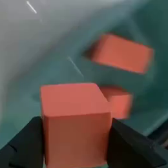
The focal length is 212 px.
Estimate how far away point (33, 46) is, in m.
0.21
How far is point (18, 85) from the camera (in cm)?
21.4
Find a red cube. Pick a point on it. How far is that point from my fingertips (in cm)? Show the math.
Where the fingertips would meet: at (79, 129), depth ≈ 10.9 cm
Red cube: at (74, 116), depth ≈ 8.7 cm
Ahead = object depth − fingertip depth = 8.7 − 10.9 = -2.2 cm
Right of the fingertips ≈ -0.4 cm
Down from the fingertips ≈ -0.9 cm
Distance = √(ahead² + right² + down²) = √((-2.2)² + (-0.4)² + (-0.9)²) = 2.4 cm
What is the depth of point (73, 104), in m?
0.10
